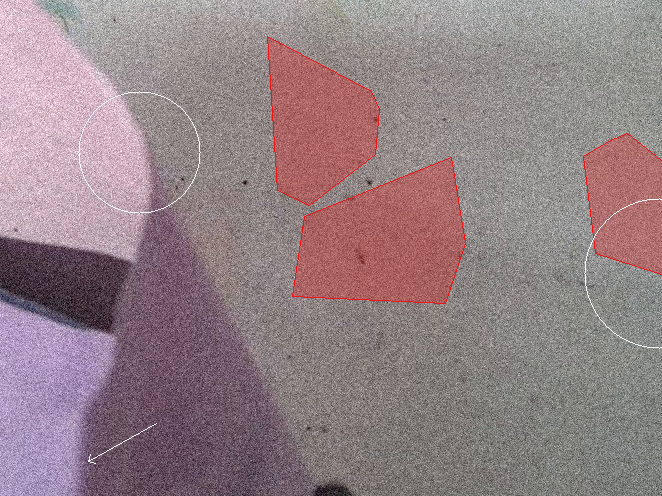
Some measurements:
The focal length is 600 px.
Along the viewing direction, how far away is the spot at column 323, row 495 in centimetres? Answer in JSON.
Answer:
{"estimate_cm": 9.6}
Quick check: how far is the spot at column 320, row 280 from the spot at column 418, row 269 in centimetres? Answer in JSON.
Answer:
{"estimate_cm": 3.5}
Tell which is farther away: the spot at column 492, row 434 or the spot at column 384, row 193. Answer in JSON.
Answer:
{"estimate": "spot at column 384, row 193"}
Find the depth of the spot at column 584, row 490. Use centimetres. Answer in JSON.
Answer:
{"estimate_cm": 21.0}
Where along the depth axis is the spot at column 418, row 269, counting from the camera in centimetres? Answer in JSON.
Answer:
{"estimate_cm": 24.0}
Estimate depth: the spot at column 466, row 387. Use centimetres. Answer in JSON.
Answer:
{"estimate_cm": 22.3}
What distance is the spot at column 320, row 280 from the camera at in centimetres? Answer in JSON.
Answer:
{"estimate_cm": 24.2}
